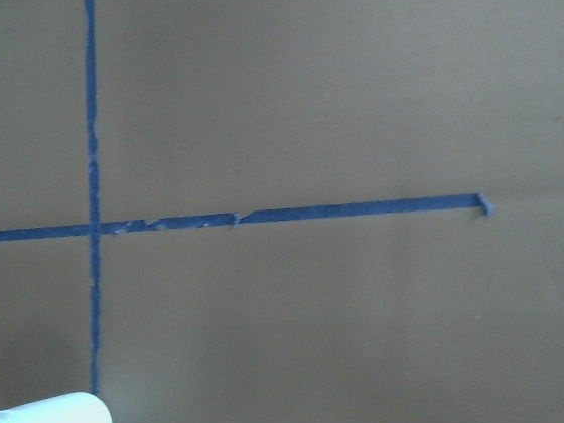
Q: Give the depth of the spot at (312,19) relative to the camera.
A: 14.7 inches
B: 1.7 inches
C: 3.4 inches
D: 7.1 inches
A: A
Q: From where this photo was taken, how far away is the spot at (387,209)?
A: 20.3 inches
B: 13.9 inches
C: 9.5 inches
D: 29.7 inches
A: B
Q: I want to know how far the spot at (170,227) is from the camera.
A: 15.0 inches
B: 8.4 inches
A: A
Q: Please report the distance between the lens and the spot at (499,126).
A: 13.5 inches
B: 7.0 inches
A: A
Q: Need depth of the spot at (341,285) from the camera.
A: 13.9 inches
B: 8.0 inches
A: A
